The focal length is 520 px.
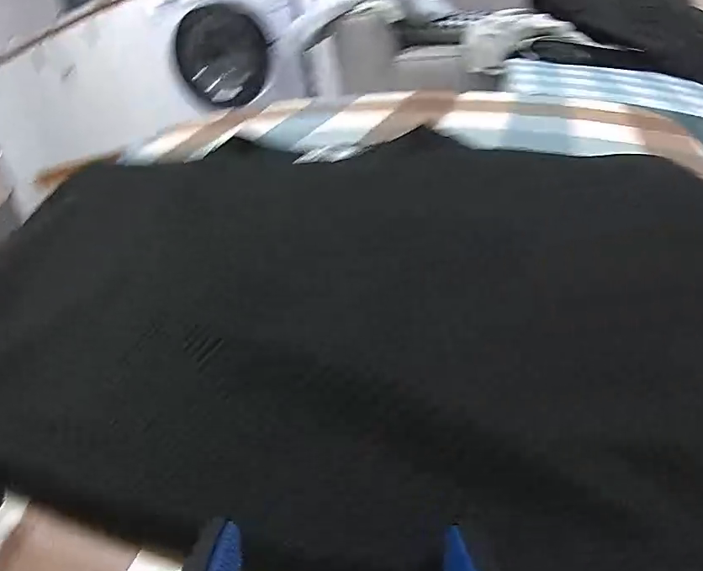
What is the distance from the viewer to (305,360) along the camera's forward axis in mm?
201

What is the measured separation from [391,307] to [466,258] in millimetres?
50

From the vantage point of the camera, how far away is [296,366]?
20.0 cm

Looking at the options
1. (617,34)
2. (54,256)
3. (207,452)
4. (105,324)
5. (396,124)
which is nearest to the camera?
(207,452)

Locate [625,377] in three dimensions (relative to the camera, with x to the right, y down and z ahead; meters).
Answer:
(0.099, 0.028, 0.165)

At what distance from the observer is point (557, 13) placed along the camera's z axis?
1595 mm

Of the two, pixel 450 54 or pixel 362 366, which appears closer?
pixel 362 366

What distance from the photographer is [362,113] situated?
590mm

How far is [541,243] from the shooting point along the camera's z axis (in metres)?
0.246

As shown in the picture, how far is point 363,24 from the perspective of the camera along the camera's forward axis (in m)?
1.741

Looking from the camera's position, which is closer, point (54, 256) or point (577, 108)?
point (54, 256)

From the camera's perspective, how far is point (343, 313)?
222 mm

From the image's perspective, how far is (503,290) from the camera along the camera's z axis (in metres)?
0.219

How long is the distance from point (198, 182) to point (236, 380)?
0.228 metres

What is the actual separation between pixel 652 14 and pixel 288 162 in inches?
72.39

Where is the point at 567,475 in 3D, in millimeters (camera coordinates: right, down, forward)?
(66, 54, 138)

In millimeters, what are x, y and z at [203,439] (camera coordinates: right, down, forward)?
(-54, 54, 175)

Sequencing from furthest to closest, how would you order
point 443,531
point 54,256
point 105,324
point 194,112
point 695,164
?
point 194,112 → point 695,164 → point 54,256 → point 105,324 → point 443,531

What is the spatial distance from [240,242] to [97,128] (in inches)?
114.69

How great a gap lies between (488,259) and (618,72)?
4.888 ft

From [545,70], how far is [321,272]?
1334 mm

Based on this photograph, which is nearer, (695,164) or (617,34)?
(695,164)

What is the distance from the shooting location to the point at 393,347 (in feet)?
0.652
